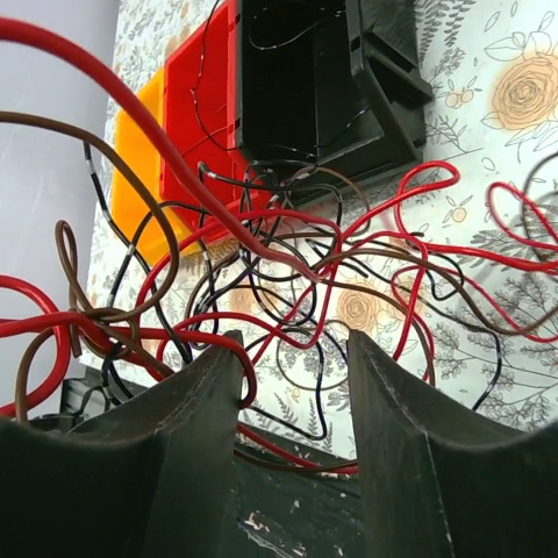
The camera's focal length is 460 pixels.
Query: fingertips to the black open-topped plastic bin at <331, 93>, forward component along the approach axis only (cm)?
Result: About 27.7 centimetres along the axis.
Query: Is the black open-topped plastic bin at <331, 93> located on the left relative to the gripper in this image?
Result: Nope
